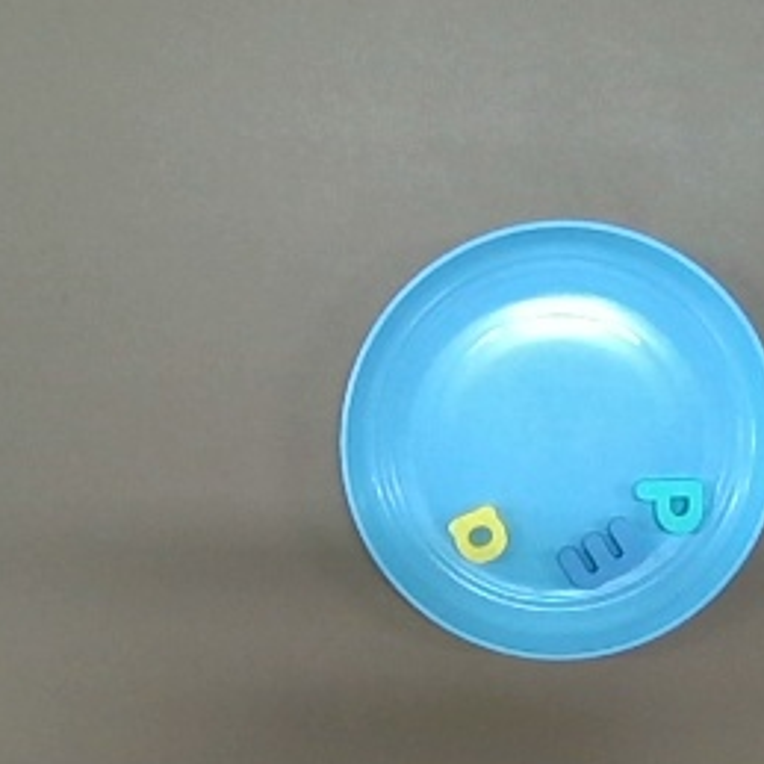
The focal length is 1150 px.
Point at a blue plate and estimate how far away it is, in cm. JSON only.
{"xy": [564, 411], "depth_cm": 52.8}
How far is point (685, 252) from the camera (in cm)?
51.9
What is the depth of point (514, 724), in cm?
56.1
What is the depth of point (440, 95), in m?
0.509
